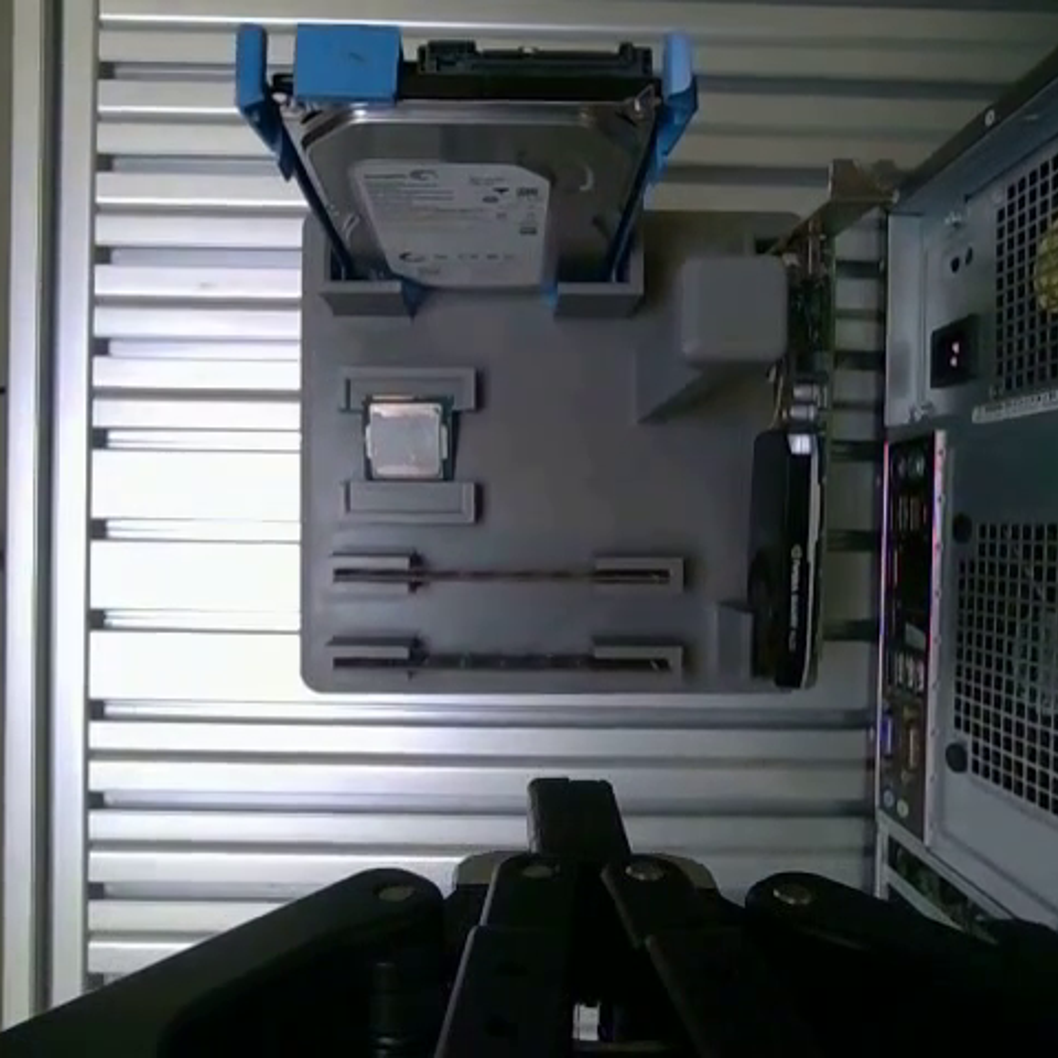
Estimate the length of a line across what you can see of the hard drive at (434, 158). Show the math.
Real size ≈ 11.0 cm
Opposite edges: (275, 152), (662, 167)
Size in pixels = √((662 − 275)² + (167 − 152)²) = 387 px
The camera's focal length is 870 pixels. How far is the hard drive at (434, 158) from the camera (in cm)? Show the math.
Distance from the camera = focal length × real size ÷ size in pixels = 870 × 11.0 ÷ 387 = 24.7 cm
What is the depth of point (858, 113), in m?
0.38
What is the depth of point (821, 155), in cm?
37.7
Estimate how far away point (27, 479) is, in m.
0.37
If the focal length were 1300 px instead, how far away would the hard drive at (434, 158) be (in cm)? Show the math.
Distance from the camera = focal length × real size ÷ size in pixels = 1300 × 11.0 ÷ 387 = 37.0 cm
